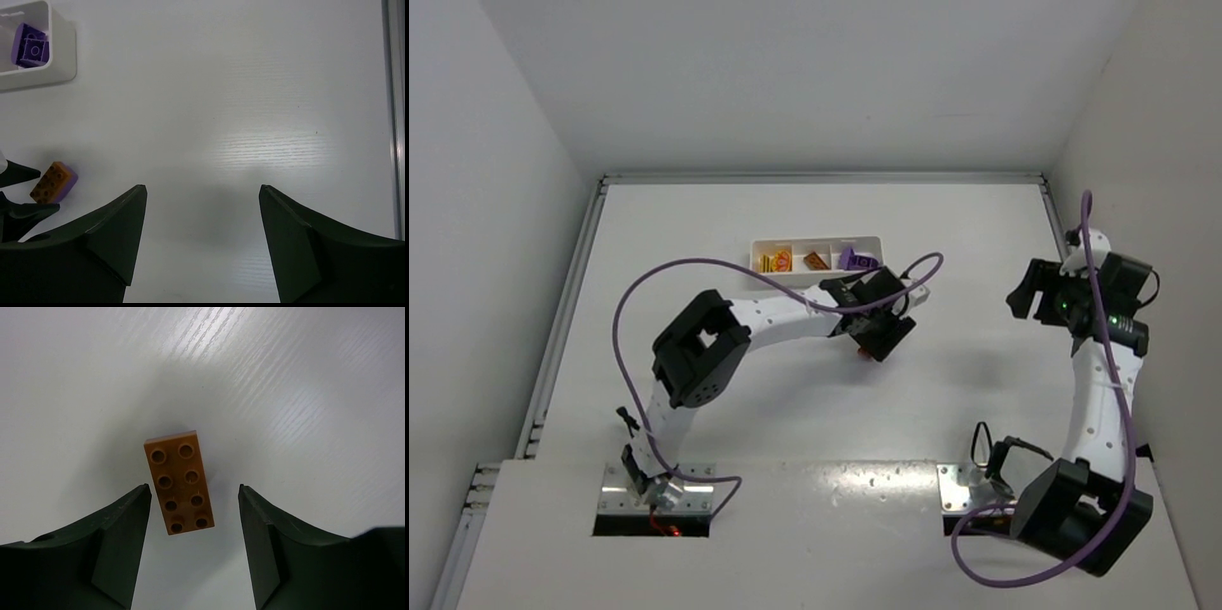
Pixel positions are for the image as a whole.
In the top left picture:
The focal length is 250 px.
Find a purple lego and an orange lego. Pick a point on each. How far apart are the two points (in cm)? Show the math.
Purple lego: pixel (29, 46), depth: about 35.3 cm
Orange lego: pixel (54, 182), depth: about 34.1 cm
Offset across the image: about 19.8 cm
Depth offset = 35.3 - 34.1 = 1.2 cm
Distance = sqrt(offset across the image^2 + depth offset^2) = sqrt(19.8^2 + 1.2^2) = 19.8 cm
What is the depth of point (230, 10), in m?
0.336
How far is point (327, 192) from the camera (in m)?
0.301
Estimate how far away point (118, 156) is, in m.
0.357
